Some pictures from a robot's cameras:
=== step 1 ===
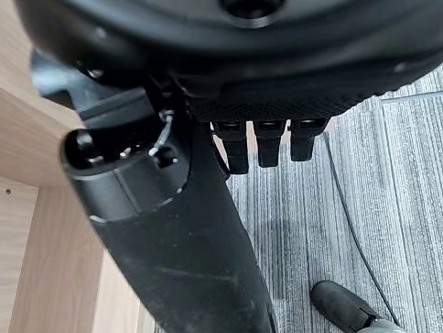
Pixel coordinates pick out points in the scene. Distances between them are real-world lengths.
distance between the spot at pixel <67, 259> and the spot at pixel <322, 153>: 58.9 cm
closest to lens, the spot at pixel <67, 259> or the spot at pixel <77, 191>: the spot at pixel <77, 191>
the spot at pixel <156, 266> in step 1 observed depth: 7.1 cm
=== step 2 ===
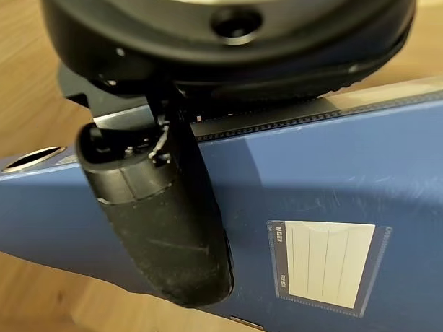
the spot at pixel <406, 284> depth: 9.8 cm
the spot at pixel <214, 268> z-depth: 7.5 cm
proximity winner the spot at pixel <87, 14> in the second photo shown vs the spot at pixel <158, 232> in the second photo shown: the spot at pixel <87, 14> in the second photo shown
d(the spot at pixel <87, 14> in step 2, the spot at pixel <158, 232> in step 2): 5.3 cm
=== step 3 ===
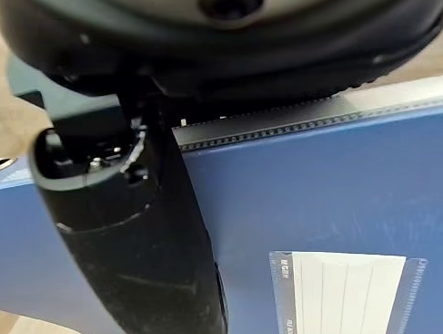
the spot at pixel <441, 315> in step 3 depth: 9.7 cm
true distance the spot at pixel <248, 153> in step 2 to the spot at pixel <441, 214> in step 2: 7.1 cm
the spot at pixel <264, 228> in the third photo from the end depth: 62.9 cm
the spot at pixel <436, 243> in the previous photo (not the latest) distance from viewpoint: 8.2 cm
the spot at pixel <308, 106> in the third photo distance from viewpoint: 7.4 cm
